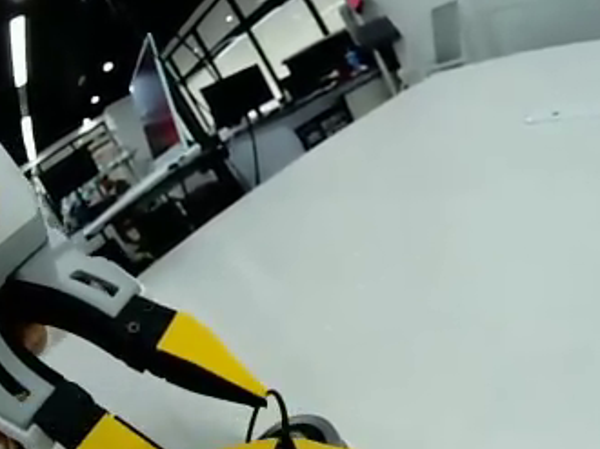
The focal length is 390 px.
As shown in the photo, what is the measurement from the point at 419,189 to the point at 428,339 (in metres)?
0.195

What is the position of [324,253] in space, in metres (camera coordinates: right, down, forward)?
(0.021, 0.024, 0.322)

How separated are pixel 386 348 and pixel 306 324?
0.219 feet

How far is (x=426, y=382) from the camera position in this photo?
0.155 m

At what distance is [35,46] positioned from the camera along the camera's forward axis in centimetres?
261.7

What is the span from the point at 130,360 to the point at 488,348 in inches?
6.15

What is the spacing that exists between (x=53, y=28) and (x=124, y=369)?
3.598 m

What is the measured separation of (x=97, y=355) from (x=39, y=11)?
3.251 metres

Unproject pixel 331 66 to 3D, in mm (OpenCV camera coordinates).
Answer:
(241, -1175, 2688)

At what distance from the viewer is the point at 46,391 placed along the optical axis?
0.350 ft

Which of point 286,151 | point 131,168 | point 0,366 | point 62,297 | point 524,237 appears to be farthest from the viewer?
point 131,168

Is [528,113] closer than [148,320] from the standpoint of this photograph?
No

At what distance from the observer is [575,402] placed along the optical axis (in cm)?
10.6

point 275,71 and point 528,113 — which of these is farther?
point 275,71

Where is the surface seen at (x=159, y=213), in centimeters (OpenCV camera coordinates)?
(-119.1, -10.2, 312.0)

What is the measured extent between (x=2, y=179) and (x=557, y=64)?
2.635ft

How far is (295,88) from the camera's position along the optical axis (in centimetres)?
249.4

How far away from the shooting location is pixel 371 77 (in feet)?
7.744

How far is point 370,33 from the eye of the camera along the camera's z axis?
227.8 centimetres

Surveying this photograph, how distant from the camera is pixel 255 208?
0.556m

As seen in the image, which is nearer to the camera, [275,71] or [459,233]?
[459,233]

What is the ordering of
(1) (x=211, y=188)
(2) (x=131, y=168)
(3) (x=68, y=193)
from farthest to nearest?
(2) (x=131, y=168)
(3) (x=68, y=193)
(1) (x=211, y=188)

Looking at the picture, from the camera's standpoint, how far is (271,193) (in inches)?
23.14
